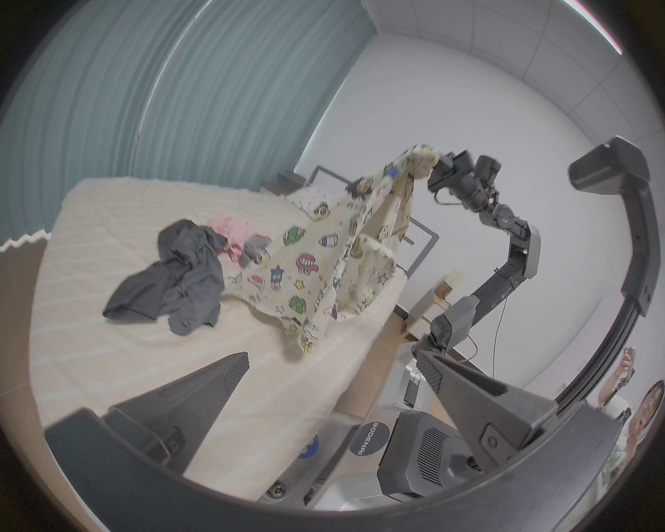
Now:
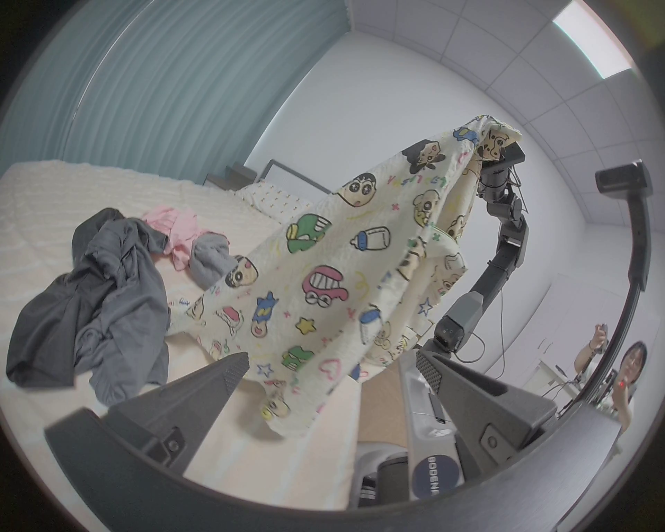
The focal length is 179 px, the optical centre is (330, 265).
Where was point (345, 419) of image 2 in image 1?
[329, 379]
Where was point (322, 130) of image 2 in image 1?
[362, 134]
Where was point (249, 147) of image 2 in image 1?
[297, 154]
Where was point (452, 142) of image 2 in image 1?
[380, 177]
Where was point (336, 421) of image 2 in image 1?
[321, 377]
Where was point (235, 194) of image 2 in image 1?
[285, 199]
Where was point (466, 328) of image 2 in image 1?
[454, 326]
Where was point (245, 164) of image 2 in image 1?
[295, 171]
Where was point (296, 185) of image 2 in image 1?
[340, 188]
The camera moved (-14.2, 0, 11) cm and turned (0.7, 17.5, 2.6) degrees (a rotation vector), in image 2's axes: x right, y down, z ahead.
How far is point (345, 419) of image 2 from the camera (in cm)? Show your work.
Same point in image 1: (329, 379)
Lens distortion: too large to triangulate
Depth by eye ≈ 27.8 cm
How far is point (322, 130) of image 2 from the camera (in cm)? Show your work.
Same point in image 1: (362, 134)
Lens distortion: too large to triangulate
Depth by eye ≈ 148.8 cm
